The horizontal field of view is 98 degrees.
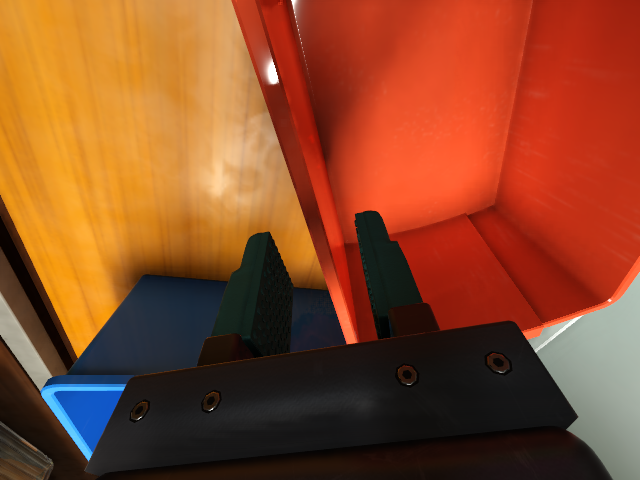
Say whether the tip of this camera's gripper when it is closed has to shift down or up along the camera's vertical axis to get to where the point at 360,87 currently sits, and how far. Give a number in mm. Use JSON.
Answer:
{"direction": "up", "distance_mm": 129}

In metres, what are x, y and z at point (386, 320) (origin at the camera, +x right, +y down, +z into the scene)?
(0.019, 0.023, 0.078)

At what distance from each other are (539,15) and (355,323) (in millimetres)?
268

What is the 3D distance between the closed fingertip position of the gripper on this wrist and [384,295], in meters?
0.054

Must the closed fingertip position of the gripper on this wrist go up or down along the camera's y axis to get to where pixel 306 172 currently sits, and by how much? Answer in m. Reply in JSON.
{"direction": "up", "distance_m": 0.036}

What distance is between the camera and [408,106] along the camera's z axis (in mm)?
237

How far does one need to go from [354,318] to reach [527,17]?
265 millimetres

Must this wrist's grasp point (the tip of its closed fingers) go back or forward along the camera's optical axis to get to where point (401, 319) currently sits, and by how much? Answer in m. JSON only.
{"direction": "back", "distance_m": 0.059}

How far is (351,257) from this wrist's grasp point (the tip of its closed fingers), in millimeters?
180

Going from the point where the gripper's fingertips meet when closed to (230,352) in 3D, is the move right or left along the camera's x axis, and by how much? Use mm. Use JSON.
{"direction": "left", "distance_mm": 25}

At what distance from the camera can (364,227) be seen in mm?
108

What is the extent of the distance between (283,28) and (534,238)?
281 millimetres

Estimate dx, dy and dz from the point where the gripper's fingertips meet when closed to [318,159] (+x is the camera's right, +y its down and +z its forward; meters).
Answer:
(-0.001, -0.063, 0.065)

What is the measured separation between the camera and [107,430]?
6.2 centimetres

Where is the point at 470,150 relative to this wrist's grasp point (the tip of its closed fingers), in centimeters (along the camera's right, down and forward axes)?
(14.5, -9.3, 13.8)

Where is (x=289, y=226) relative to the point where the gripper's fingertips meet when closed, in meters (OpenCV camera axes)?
(-0.033, -0.021, 0.170)

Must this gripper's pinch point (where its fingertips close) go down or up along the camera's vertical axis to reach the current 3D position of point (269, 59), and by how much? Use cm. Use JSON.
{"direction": "up", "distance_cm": 6.8}

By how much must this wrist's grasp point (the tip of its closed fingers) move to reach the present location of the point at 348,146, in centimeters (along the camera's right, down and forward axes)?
(2.5, -9.1, 12.1)

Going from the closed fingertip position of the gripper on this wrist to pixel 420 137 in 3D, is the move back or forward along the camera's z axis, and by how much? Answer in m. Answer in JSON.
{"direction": "forward", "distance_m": 0.124}

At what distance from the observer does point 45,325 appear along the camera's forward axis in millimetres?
359
